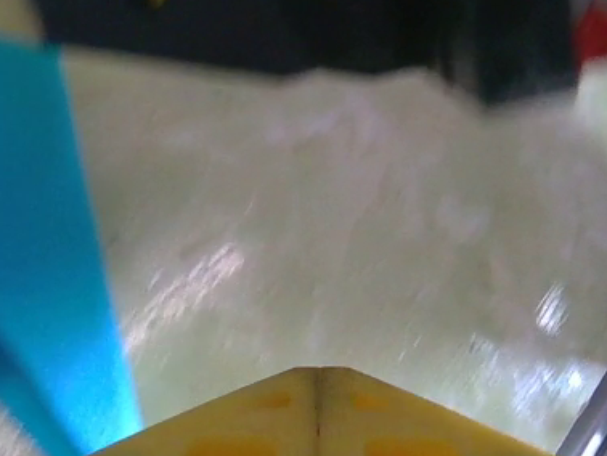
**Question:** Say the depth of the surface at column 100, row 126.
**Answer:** Approximately 0.125 meters.

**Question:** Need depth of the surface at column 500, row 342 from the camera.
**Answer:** Approximately 0.219 meters.

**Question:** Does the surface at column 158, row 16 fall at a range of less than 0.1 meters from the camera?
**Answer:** Yep.

